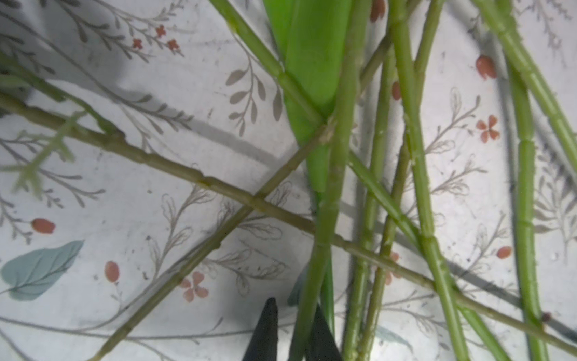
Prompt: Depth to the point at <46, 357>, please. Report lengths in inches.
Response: Around 3.7 inches.

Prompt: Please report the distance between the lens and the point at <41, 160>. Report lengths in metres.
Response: Around 0.090 metres.

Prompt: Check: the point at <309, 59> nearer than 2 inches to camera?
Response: No.

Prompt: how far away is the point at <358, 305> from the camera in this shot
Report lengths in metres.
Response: Around 0.100 metres.

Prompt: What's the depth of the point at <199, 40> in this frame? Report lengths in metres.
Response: Around 0.093 metres.

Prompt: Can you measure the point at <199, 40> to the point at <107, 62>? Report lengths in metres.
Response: Around 0.036 metres.

